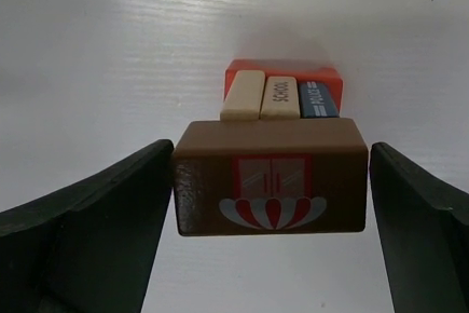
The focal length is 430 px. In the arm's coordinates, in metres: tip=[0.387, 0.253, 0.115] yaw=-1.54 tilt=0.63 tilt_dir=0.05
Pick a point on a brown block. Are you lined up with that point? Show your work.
Brown block: pixel (271, 189)
Going straight down, the gripper lands at: (270, 151)
Error right in the picture ≈ 0.001 m
Error up in the picture ≈ -0.004 m
Picture right, in the arm's axes = (cos(yaw), sin(yaw)) = (cos(-1.54), sin(-1.54)) = (0.031, -1.000)
Picture up, in the arm's axes = (-sin(yaw), cos(yaw)) = (1.000, 0.031)
Move = error right × picture right + error up × picture up = 0.001 × (0.031, -1.000) + (-0.004) × (1.000, 0.031) = (-0.004, -0.001) m
New position = tip + move = (0.387, 0.253) + (-0.004, -0.001) = (0.383, 0.252) m
Distance to move = √((-0.004)² + (-0.001)²) = 0.004 m
Lined up (within 0.02 m)? 0.004 < 0.02, so yes
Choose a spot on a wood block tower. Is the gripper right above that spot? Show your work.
Wood block tower: pixel (277, 133)
Going straight down, the gripper lands at: (270, 151)
Error right in the picture ≈ 0.002 m
Error up in the picture ≈ 0.010 m
Picture right, in the arm's axes = (cos(yaw), sin(yaw)) = (cos(-1.54), sin(-1.54)) = (0.031, -1.000)
Picture up, in the arm's axes = (-sin(yaw), cos(yaw)) = (1.000, 0.031)
Move = error right × picture right + error up × picture up = 0.002 × (0.031, -1.000) + 0.010 × (1.000, 0.031) = (0.010, -0.002) m
New position = tip + move = (0.387, 0.253) + (0.010, -0.002) = (0.397, 0.251) m
Distance to move = √(0.010² + (-0.002)²) = 0.010 m
Lined up (within 0.02 m)? 0.010 < 0.02, so yes
